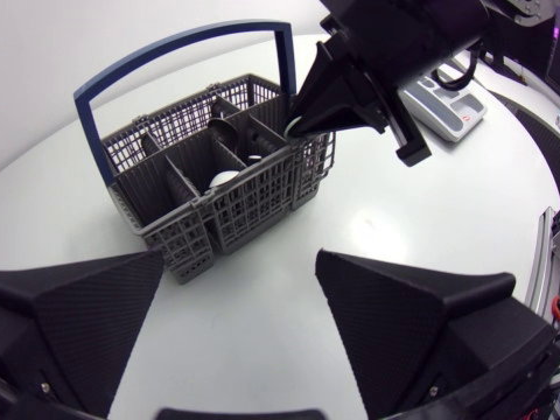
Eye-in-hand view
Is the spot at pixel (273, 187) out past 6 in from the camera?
yes

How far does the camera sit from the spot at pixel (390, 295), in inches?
2.7 in

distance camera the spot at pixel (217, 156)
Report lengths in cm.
27.3 cm

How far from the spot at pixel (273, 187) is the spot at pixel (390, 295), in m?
0.200 m

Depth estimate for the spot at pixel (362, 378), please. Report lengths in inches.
3.1 in

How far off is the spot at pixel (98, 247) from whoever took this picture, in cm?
28.5 cm

